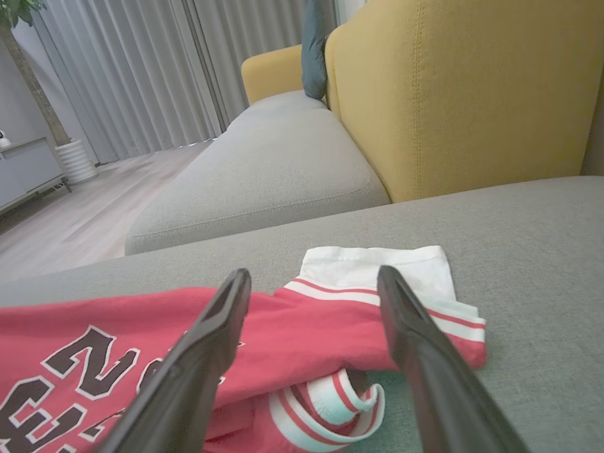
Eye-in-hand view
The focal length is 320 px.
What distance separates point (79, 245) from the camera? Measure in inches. 64.1 in.
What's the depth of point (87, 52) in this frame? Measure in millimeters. 3395 mm.
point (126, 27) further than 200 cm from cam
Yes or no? Yes.
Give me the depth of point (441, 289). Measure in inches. 9.5 in.
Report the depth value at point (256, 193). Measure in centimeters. 64.9 cm.
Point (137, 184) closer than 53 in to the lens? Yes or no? No.
